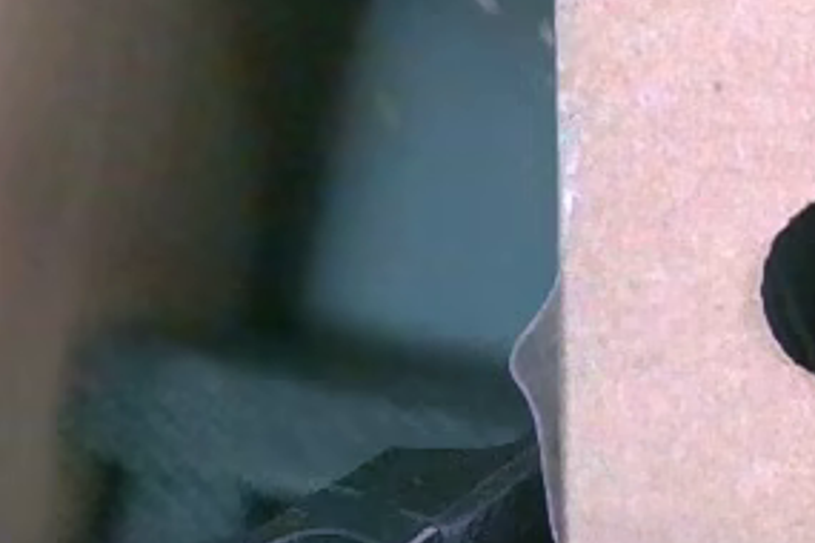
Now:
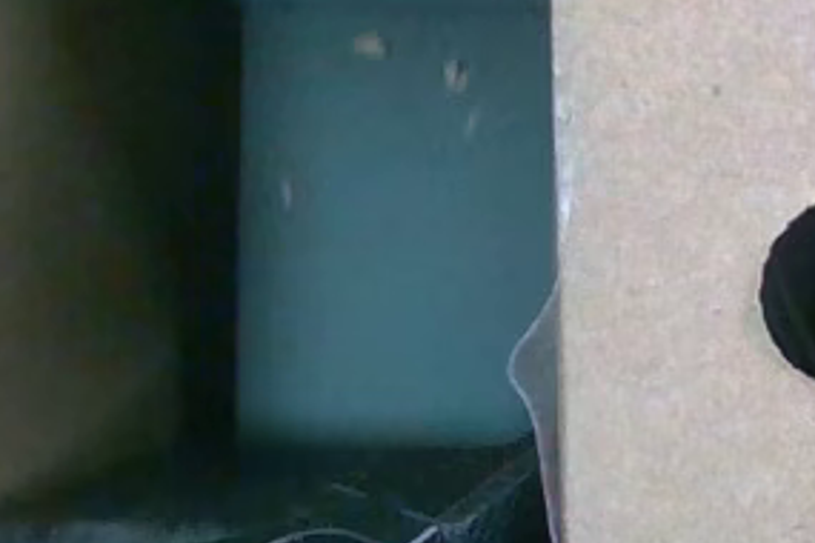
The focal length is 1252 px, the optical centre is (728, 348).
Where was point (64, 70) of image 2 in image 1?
out of view
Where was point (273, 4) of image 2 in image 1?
out of view
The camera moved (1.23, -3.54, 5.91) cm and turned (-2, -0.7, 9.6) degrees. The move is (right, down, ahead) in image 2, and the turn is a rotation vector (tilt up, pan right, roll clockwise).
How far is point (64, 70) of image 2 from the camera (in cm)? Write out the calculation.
Match in image 1: out of view, so can't triangulate
Depth by eye ≈ 41.7 cm
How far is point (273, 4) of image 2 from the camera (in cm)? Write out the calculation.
Match in image 1: out of view, so can't triangulate
Depth by eye ≈ 45.8 cm
